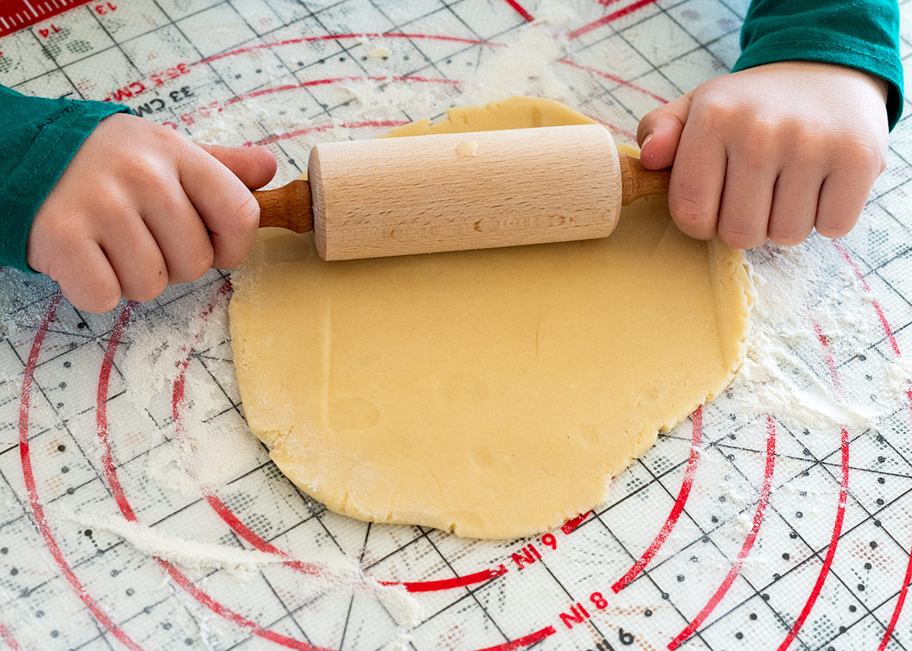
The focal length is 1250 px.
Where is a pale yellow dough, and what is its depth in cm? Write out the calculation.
Position in the image: (482, 360)
Endpoints: (245, 400), (748, 320)
Apparent size = √((748 - 245)² + (400 - 320)²) = 509 px
Physical size ≈ 15.3 cm
Distance from the camera = focal length × physical size / apparent size = 1250 × 15.3 / 509 = 37.6 cm
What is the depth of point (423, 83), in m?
0.453
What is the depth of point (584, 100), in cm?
45.4
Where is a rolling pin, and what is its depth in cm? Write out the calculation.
Position in the image: (461, 190)
Endpoints: (261, 208), (669, 172)
Apparent size = √((669 - 261)² + (208 - 172)²) = 410 px
Physical size ≈ 12.2 cm
Distance from the camera = focal length × physical size / apparent size = 1250 × 12.2 / 410 = 37.2 cm
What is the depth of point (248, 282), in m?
0.386
